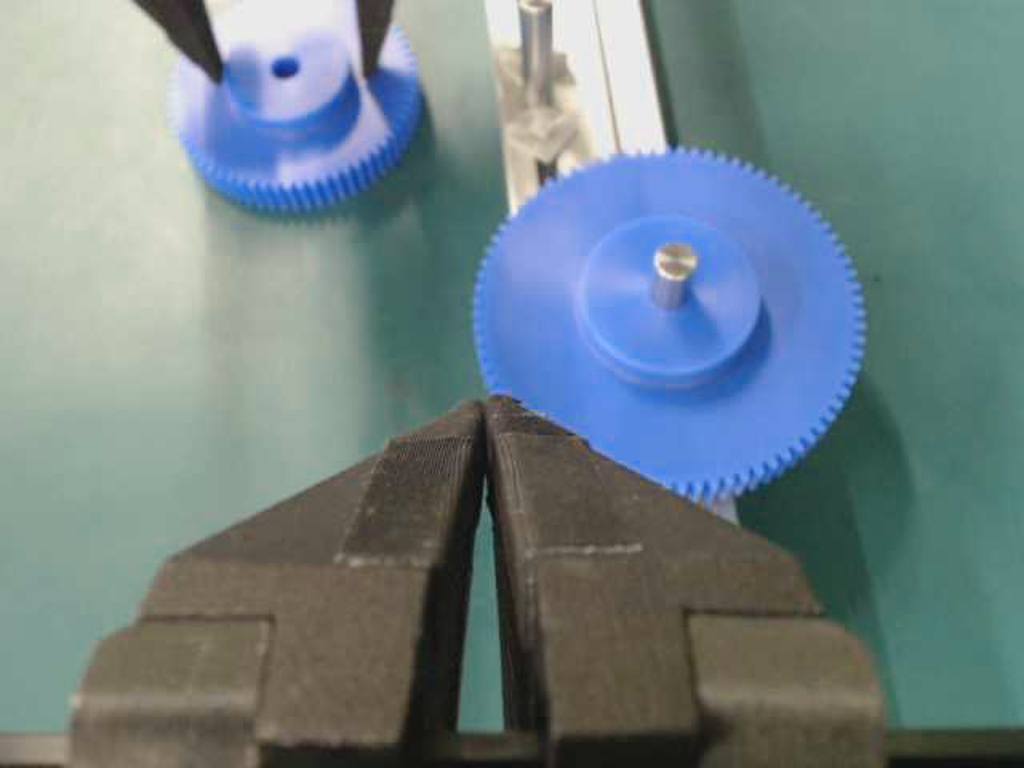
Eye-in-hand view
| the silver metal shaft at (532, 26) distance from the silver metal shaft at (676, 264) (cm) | 10.3 |
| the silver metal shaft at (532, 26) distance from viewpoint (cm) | 33.9 |
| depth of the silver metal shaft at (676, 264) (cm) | 29.4 |
